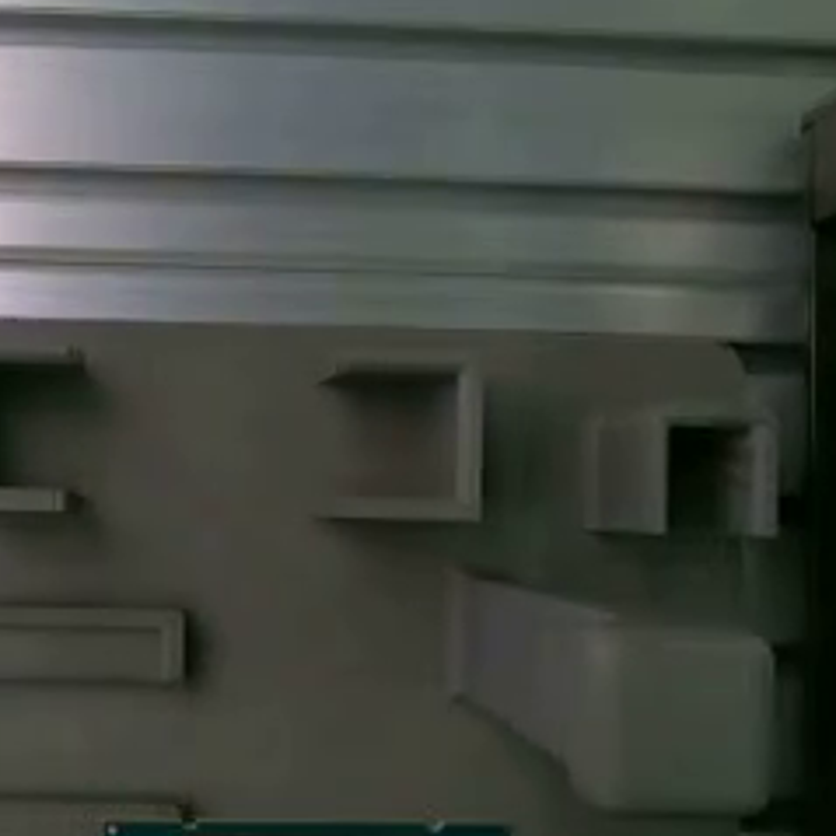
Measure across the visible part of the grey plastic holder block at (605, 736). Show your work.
True span: about 2.9 cm
Edge pixels: (591, 804), (629, 622)
Span in pixels = sqrt((629 - 591)^2 + (804 - 622)^2) = 186 px
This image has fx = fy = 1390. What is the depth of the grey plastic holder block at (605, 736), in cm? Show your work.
Depth = focal length * true span / span in pixels = 1390 * 2.9 / 186 = 21.7 cm
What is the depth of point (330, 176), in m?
0.358
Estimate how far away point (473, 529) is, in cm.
35.2
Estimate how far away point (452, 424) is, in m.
0.321
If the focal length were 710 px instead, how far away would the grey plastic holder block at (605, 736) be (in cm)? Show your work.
Depth = focal length * true span / span in pixels = 710 * 2.9 / 186 = 11.1 cm
